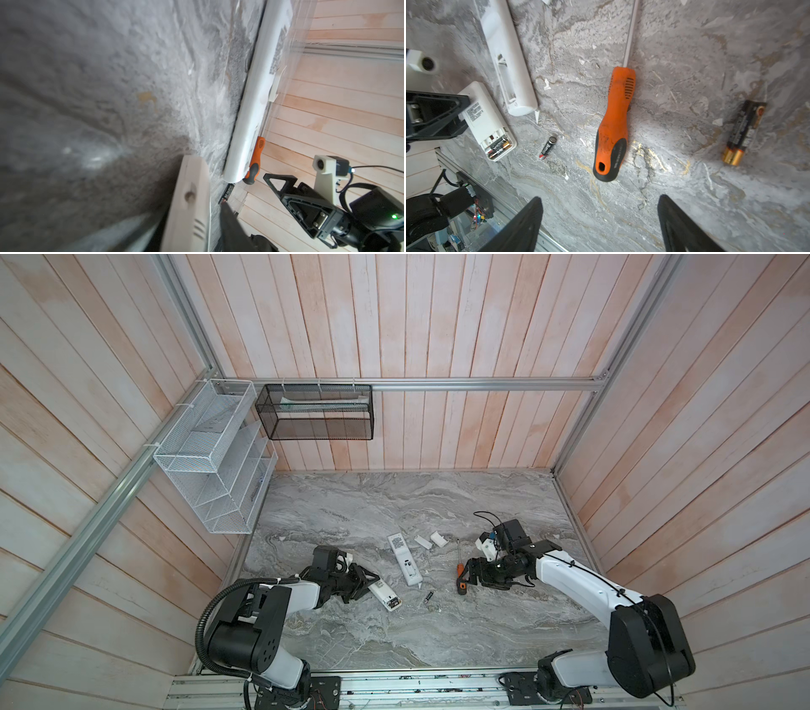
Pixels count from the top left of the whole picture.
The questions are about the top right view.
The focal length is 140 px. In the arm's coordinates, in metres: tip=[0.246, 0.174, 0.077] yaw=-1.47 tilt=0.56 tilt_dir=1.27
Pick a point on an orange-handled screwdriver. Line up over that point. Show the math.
Orange-handled screwdriver: at (613, 124)
Going straight down, the gripper lands at: (622, 168)
Error right in the picture ~ -0.007 m
Error up in the picture ~ 0.041 m
Picture right, in the arm's axes = (cos(yaw), sin(yaw)) = (cos(-1.47), sin(-1.47)) = (0.101, -0.995)
Picture up, in the arm's axes = (-sin(yaw), cos(yaw)) = (0.995, 0.101)
Move = error right * picture right + error up * picture up = -0.007 * (0.101, -0.995) + 0.041 * (0.995, 0.101) = (0.040, 0.011) m
New position = tip + move = (0.246, 0.174) + (0.040, 0.011) = (0.286, 0.185) m
Length of the move = sqrt(0.040**2 + 0.011**2) = 0.041 m
Lined up already (within 0.02 m)? 0.041 >= 0.02, so no
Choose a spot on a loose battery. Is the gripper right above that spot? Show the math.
Loose battery: at (548, 148)
Going straight down, the gripper lands at: (622, 168)
Error right in the picture ~ -0.110 m
Error up in the picture ~ -0.008 m, after correcting for the viewing angle (in raw pixels, the point is above the landing spot)
Picture right, in the arm's axes = (cos(yaw), sin(yaw)) = (cos(-1.47), sin(-1.47)) = (0.101, -0.995)
Picture up, in the arm's axes = (-sin(yaw), cos(yaw)) = (0.995, 0.101)
Move = error right * picture right + error up * picture up = -0.110 * (0.101, -0.995) + (-0.008) * (0.995, 0.101) = (-0.019, 0.109) m
New position = tip + move = (0.246, 0.174) + (-0.019, 0.109) = (0.227, 0.283) m
Length of the move = sqrt((-0.019)**2 + 0.109**2) = 0.111 m
Lined up (within 0.02 m)? 0.111 >= 0.02, so no
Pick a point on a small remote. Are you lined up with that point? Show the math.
Small remote: at (486, 121)
Going straight down, the gripper lands at: (622, 168)
Error right in the picture ~ -0.241 m
Error up in the picture ~ 0.014 m
Picture right, in the arm's axes = (cos(yaw), sin(yaw)) = (cos(-1.47), sin(-1.47)) = (0.101, -0.995)
Picture up, in the arm's axes = (-sin(yaw), cos(yaw)) = (0.995, 0.101)
Move = error right * picture right + error up * picture up = -0.241 * (0.101, -0.995) + 0.014 * (0.995, 0.101) = (-0.010, 0.241) m
New position = tip + move = (0.246, 0.174) + (-0.010, 0.241) = (0.236, 0.415) m
Length of the move = sqrt((-0.010)**2 + 0.241**2) = 0.241 m
Lined up (within 0.02 m)? 0.241 >= 0.02, so no
